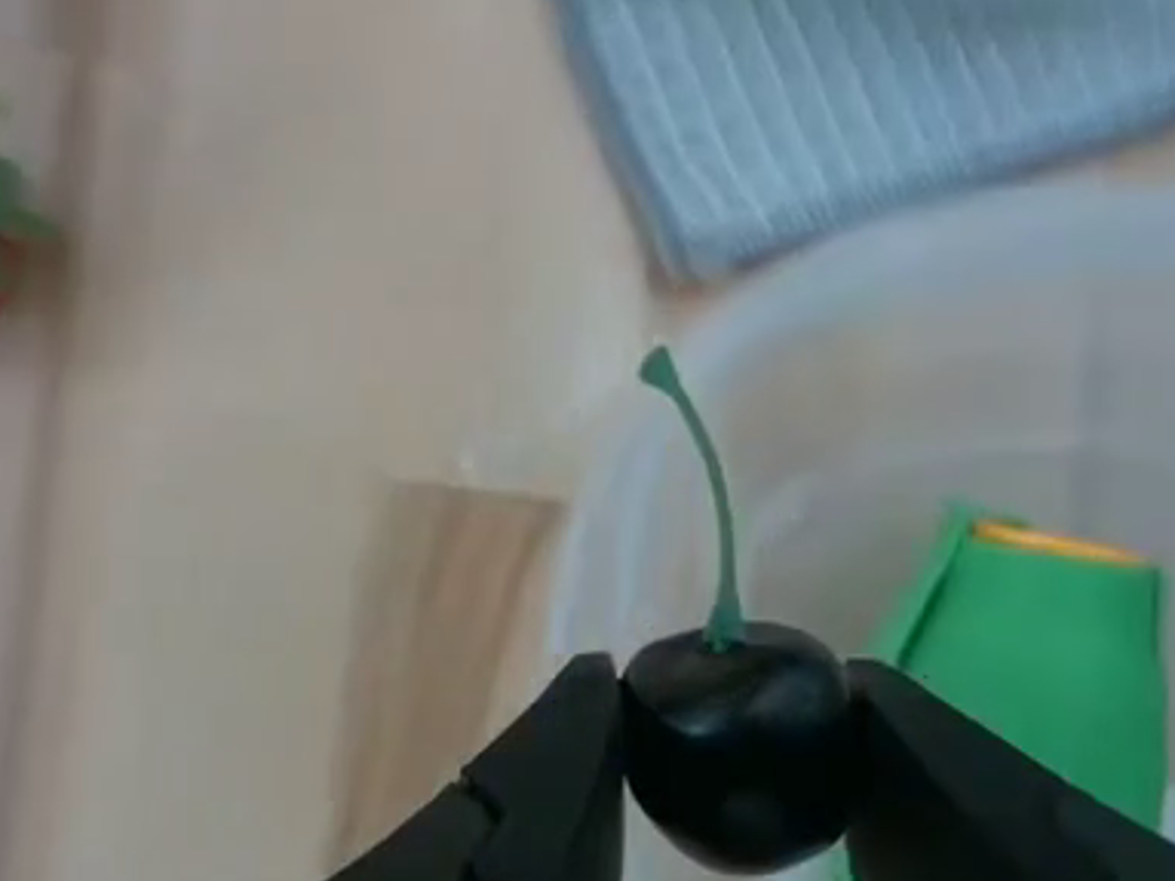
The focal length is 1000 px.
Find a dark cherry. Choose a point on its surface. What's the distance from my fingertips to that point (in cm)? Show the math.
Where the fingertips would meet: at (729, 700), depth ~ 11.0 cm
Dark cherry: at (740, 719), depth ~ 8.9 cm
Ahead = object depth - fingertip depth = 8.9 - 11.0 = -2.1 cm
Right of the fingertips ~ -0.1 cm
Down from the fingertips ~ -0.2 cm
Total distance = sqrt(ahead**2 + right**2 + down**2) = sqrt((-2.1)**2 + (-0.1)**2 + (-0.2)**2) = 2.1 cm
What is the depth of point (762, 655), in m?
0.093
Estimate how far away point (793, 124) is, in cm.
18.2
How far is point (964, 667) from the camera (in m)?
0.144
